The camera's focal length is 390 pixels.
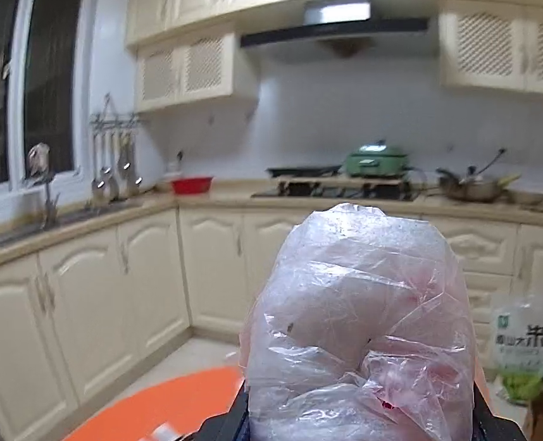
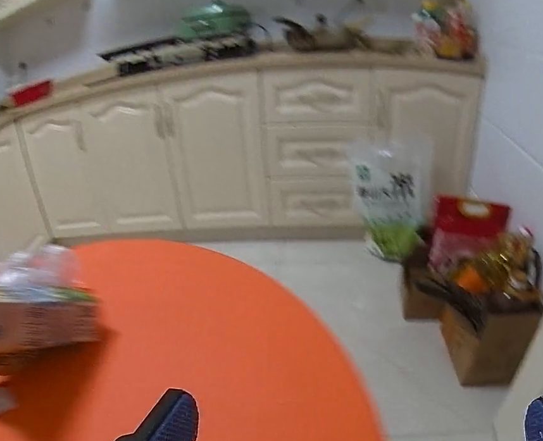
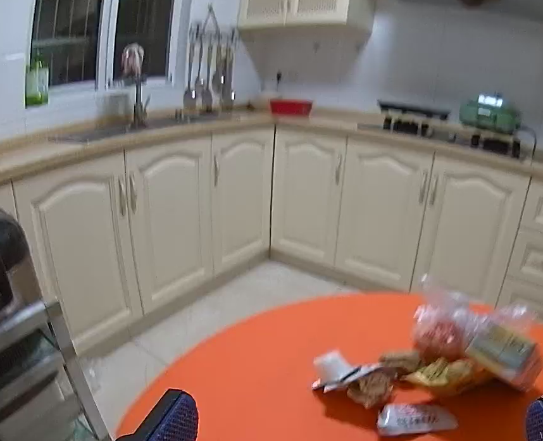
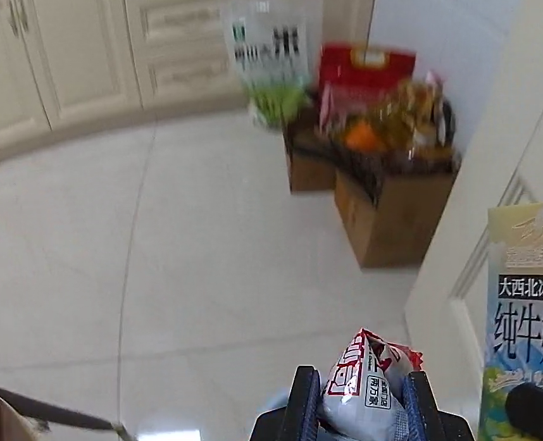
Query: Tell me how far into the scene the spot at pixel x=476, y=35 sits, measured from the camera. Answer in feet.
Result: 2.4
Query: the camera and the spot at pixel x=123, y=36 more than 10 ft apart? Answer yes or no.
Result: no
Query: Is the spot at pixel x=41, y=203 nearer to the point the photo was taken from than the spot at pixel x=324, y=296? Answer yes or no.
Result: no
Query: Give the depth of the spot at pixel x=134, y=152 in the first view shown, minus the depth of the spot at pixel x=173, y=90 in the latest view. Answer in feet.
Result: 3.5
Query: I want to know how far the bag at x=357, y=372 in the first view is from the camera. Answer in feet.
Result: 0.3
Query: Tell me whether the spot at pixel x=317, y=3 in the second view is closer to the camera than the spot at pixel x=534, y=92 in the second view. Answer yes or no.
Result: no
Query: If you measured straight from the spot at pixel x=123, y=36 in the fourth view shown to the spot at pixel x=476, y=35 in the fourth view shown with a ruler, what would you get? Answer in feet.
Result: 3.8
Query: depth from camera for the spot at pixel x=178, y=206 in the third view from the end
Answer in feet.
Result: 6.1
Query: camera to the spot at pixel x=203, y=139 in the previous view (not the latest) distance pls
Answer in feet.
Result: 5.7
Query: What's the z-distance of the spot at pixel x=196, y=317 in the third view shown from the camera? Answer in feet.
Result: 5.4
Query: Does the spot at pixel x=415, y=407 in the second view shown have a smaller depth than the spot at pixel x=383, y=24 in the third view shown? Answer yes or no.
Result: yes
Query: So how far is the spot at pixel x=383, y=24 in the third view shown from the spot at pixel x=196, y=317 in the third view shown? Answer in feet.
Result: 6.4
